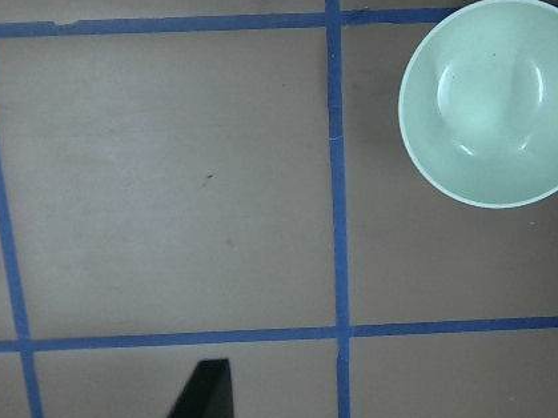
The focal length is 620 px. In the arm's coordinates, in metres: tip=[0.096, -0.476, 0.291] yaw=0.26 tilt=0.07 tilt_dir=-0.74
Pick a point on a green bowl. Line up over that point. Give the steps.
Green bowl: at (505, 105)
Going straight down, the gripper lands at: (374, 162)
Offset right in the image ≈ 0.093 m
Offset up in the image ≈ 0.039 m
Image right, in the arm's axes = (cos(yaw), sin(yaw)) = (cos(0.26), sin(0.26)) = (0.966, 0.257)
Image up, in the arm's axes = (-sin(yaw), cos(yaw)) = (-0.257, 0.966)
Move = offset right × image right + offset up × image up = 0.093 × (0.966, 0.257) + 0.039 × (-0.257, 0.966) = (0.080, 0.062) m
Goal = tip + move = (0.096, -0.476) + (0.080, 0.062) = (0.176, -0.414) m
Length of the move = √(0.080² + 0.062²) = 0.101 m
Lined up to begin with (within 0.02 m)? 0.101 ≥ 0.02, so no
